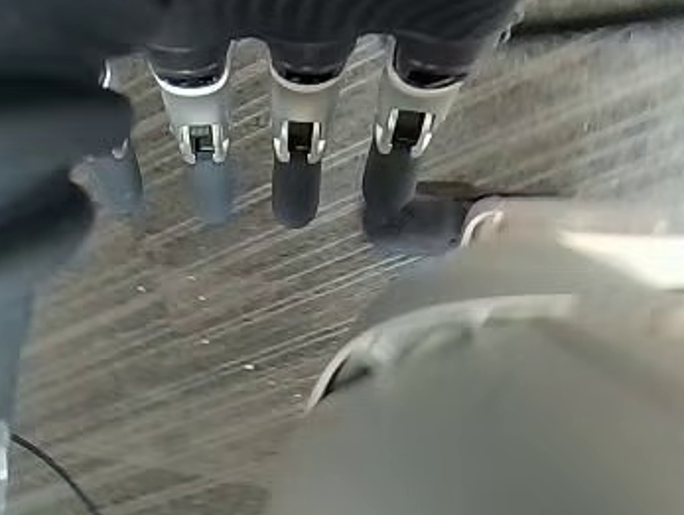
In this photo, of the surface at (615, 417) and the surface at (162, 415), the more distant one is the surface at (162, 415).
In this photo, of the surface at (369, 442) and the surface at (73, 444), the more distant one is the surface at (73, 444).
In this photo, of the surface at (343, 281) and the surface at (89, 216), the more distant one is the surface at (343, 281).
The 3D distance between the surface at (162, 415) and the surface at (343, 281) comes to 24.8 cm.
Looking through the camera, the surface at (255, 427) is about 65.2 cm away.
The straight-line distance between the surface at (73, 444) and the surface at (369, 442) is 61.8 cm.
